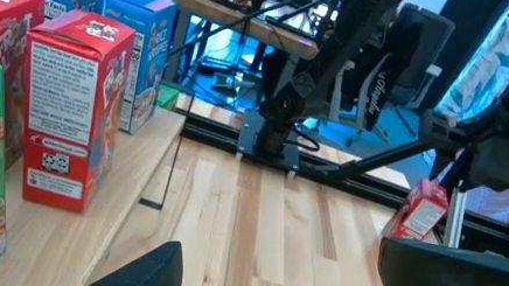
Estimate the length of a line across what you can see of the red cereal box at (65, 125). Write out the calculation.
Real size ≈ 13.3 cm
Edge pixels: (52, 205), (85, 11)
Apparent size = √((85 − 52)² + (205 − 11)²) = 197 px
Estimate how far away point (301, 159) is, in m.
0.80
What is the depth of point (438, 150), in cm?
52.7
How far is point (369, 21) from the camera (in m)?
0.56
